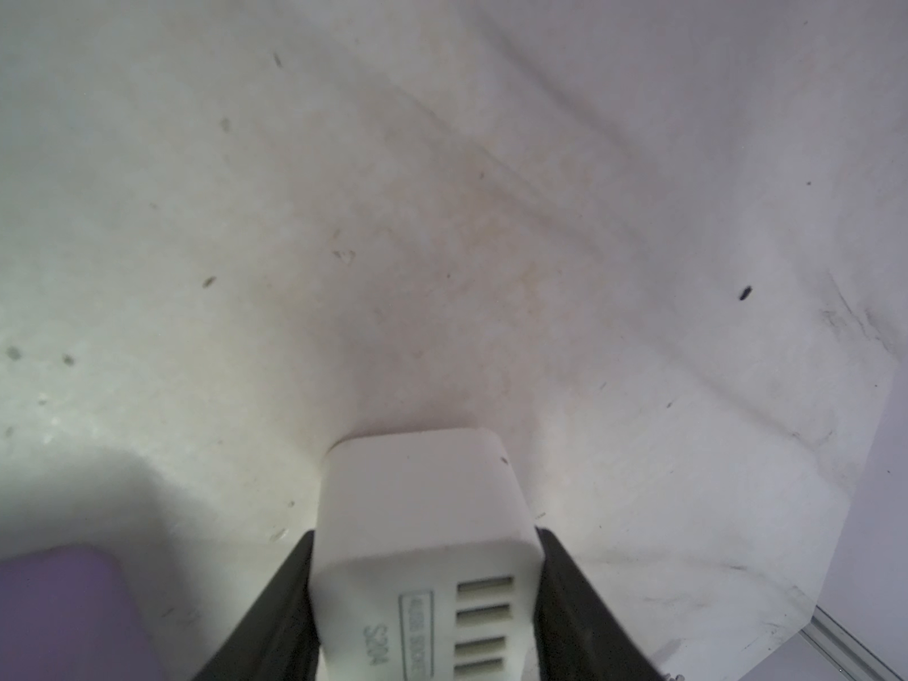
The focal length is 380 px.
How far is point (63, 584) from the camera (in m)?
0.079
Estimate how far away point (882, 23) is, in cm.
10.8
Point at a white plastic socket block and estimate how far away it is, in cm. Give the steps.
Position in the image: (429, 557)
Edge pixels: (312, 555), (542, 555)
Size in the image = 542 - 312 = 230 px
Physical size ~ 4.6 cm
Distance from the camera = focal length * physical size / size in the image = 380 * 4.6 / 230 = 7.6 cm
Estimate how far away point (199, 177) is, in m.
0.066
